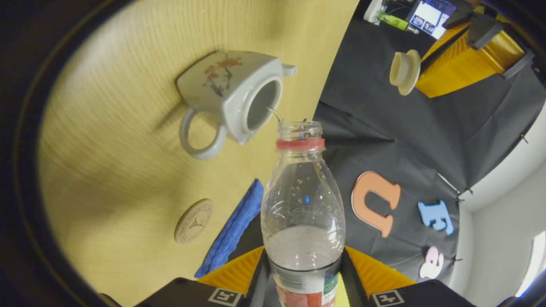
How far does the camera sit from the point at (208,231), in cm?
The camera is 43.1 cm from the point at (208,231).
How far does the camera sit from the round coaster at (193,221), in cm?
The camera is 33.0 cm from the round coaster at (193,221).
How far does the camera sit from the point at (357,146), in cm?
The camera is 96.6 cm from the point at (357,146).
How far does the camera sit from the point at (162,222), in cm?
The camera is 23.2 cm from the point at (162,222).
